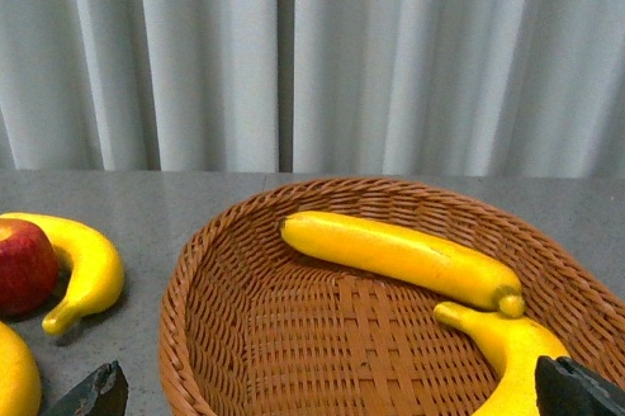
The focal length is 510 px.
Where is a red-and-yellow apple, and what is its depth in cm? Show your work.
Position in the image: (4, 259)
Endpoints: (5, 218), (5, 315)
Size in the image = 315 - 218 = 97 px
True size ~ 7.1 cm
Depth = focal length * true size / size in the image = 510 * 7.1 / 97 = 37.3 cm
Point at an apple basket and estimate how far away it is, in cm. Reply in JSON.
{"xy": [315, 376], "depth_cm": 31.0}
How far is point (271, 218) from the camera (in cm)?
41.1
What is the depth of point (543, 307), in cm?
32.6
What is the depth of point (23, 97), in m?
0.61
